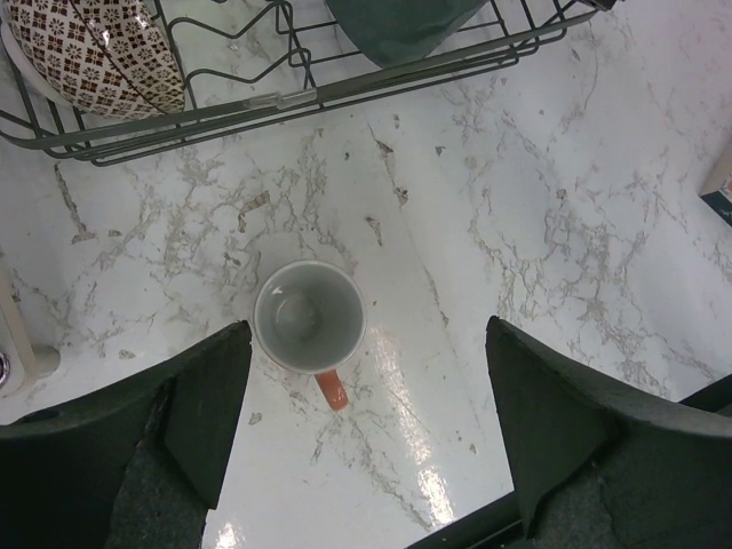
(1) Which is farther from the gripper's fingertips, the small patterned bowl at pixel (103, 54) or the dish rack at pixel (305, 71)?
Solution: The dish rack
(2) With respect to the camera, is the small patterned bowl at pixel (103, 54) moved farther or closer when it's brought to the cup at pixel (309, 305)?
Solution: Farther
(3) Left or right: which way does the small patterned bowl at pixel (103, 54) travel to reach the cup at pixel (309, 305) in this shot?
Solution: Right
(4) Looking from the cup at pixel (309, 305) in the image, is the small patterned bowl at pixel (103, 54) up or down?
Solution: Up
